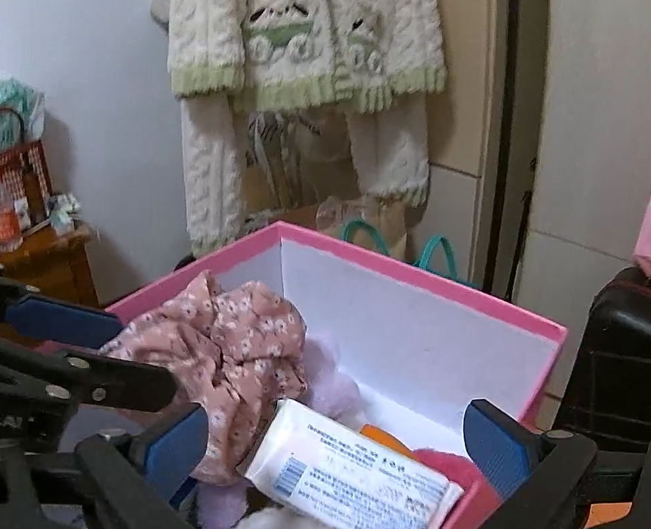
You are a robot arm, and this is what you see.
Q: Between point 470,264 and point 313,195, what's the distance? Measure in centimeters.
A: 50.7 centimeters
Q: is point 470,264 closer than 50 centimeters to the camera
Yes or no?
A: No
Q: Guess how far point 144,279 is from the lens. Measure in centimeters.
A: 153.6 centimeters
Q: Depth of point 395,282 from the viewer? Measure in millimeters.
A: 296 millimeters
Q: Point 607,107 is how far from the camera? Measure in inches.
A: 29.7 inches
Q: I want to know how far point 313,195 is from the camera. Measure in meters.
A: 1.449 meters
